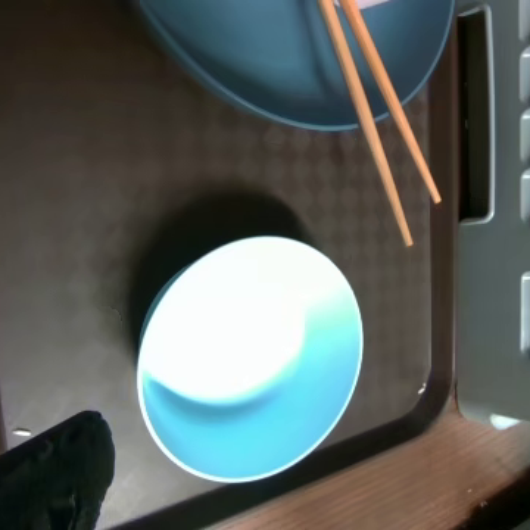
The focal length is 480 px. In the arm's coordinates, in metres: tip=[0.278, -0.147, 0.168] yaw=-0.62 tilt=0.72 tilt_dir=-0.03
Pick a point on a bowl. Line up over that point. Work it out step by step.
Bowl: at (251, 330)
Where the gripper would land: (147, 325)
Gap right in the image ≈ 0.069 m
Gap up in the image ≈ -0.019 m
Image right, in the arm's axes = (cos(yaw), sin(yaw)) = (cos(-0.62), sin(-0.62)) = (0.814, -0.581)
Image up, in the arm's axes = (-sin(yaw), cos(yaw)) = (0.581, 0.814)
Move = gap right × image right + gap up × image up = 0.069 × (0.814, -0.581) + (-0.019) × (0.581, 0.814) = (0.045, -0.056) m
New position = tip + move = (0.278, -0.147) + (0.045, -0.056) = (0.323, -0.203) m
Length of the move = √(0.045² + (-0.056)²) = 0.072 m
Lined up before the move (within 0.02 m)? 0.072 ≥ 0.02, so no
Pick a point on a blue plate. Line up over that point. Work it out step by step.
Blue plate: at (251, 44)
Where the gripper would land: (147, 325)
Gap right in the image ≈ 0.069 m
Gap up in the image ≈ 0.140 m
Image right, in the arm's axes = (cos(yaw), sin(yaw)) = (cos(-0.62), sin(-0.62)) = (0.814, -0.581)
Image up, in the arm's axes = (-sin(yaw), cos(yaw)) = (0.581, 0.814)
Move = gap right × image right + gap up × image up = 0.069 × (0.814, -0.581) + 0.140 × (0.581, 0.814) = (0.138, 0.074) m
New position = tip + move = (0.278, -0.147) + (0.138, 0.074) = (0.416, -0.073) m
Length of the move = √(0.138² + 0.074²) = 0.157 m
Lined up before the move (within 0.02 m)? 0.157 ≥ 0.02, so no
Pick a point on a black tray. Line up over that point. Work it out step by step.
Black tray: at (81, 149)
Where the gripper would land: (147, 325)
Gap right in the image ≈ -0.015 m
Gap up in the image ≈ 0.076 m
Image right, in the arm's axes = (cos(yaw), sin(yaw)) = (cos(-0.62), sin(-0.62)) = (0.814, -0.581)
Image up, in the arm's axes = (-sin(yaw), cos(yaw)) = (0.581, 0.814)
Move = gap right × image right + gap up × image up = -0.015 × (0.814, -0.581) + 0.076 × (0.581, 0.814) = (0.032, 0.071) m
New position = tip + move = (0.278, -0.147) + (0.032, 0.071) = (0.310, -0.076) m
Length of the move = √(0.032² + 0.071²) = 0.078 m
Lined up before the move (within 0.02 m)? 0.078 ≥ 0.02, so no
